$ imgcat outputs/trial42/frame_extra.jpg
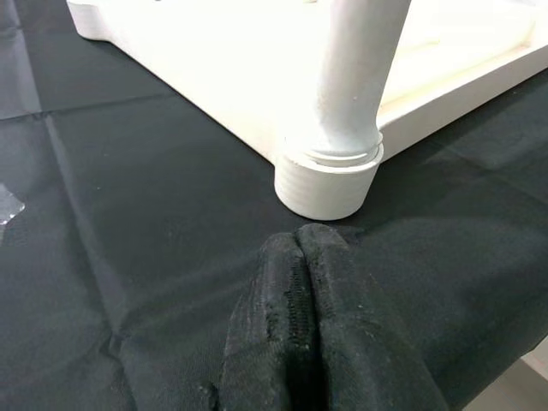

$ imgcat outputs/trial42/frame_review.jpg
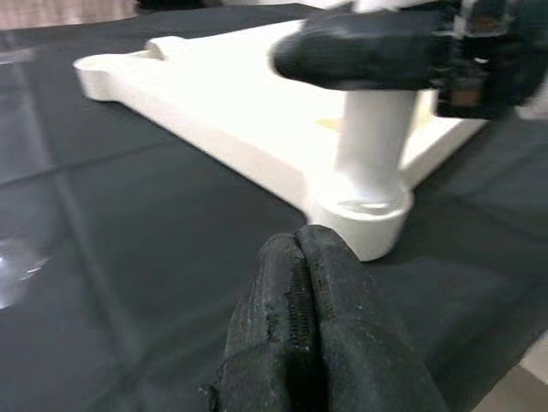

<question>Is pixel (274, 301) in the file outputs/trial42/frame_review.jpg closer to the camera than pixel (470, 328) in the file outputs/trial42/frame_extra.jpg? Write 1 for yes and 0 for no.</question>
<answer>1</answer>
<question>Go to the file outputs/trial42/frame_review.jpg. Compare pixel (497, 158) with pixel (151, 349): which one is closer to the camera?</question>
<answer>Pixel (151, 349)</answer>
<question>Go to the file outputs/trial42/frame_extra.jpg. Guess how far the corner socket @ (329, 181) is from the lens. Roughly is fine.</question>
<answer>Roughly 16 cm</answer>
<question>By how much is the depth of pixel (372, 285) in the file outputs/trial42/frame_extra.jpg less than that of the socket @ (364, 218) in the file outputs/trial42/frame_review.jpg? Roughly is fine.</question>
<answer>10 cm</answer>
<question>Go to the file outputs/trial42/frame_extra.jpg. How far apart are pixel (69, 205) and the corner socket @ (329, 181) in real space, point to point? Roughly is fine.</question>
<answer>Roughly 13 cm</answer>
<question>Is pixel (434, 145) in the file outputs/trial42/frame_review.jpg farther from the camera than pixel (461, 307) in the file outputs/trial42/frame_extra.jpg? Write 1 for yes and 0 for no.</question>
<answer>1</answer>
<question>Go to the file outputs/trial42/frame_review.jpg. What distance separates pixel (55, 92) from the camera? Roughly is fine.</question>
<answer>Roughly 38 cm</answer>
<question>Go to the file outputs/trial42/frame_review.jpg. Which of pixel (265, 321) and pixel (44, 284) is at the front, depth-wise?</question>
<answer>Pixel (265, 321)</answer>
